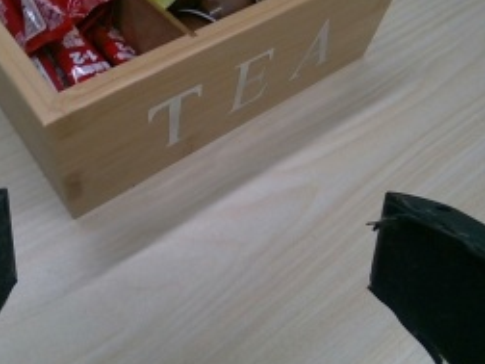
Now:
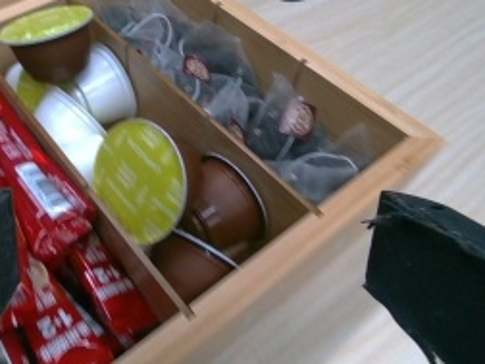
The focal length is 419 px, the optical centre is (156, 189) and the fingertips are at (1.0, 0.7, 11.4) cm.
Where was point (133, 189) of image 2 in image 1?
out of view
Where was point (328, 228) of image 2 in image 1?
out of view
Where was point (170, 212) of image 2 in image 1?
out of view
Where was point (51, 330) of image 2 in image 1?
[80, 59]
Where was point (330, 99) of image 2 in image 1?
out of view
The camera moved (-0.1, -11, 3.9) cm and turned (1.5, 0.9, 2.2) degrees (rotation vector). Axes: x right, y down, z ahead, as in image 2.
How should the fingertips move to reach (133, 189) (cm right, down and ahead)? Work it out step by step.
Match in image 1: out of view, so can't triangulate
Depth ≈ 18.1 cm
Right of the camera = (x − centre x) × depth ÷ focal length = (133 − 156) × 18.1 ÷ 419 = -1.0 cm
Down from the camera = (y − centre y) × depth ÷ focal length = (189 − 189) × 18.1 ÷ 419 = 0.0 cm
Offset = (right, down, depth) − fingertips = (-1.0, 0.0, 18.1) − (1.0, 0.7, 11.4) = (-2.0, -0.7, 6.7) cm
Between the fingers? no
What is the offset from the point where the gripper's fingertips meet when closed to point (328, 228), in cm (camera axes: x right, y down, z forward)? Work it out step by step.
Match in image 1: out of view, so can't triangulate
Depth ≈ 17.0 cm
Right of the camera = (x − centre x) × depth ÷ focal length = (328 − 156) × 17.0 ÷ 419 = 7.0 cm
Down from the camera = (y − centre y) × depth ÷ focal length = (228 − 189) × 17.0 ÷ 419 = 1.6 cm
Offset = (right, down, depth) − fingertips = (7.0, 1.6, 17.0) − (1.0, 0.7, 11.4) = (6.0, 0.9, 5.6) cm
Between the fingers? no
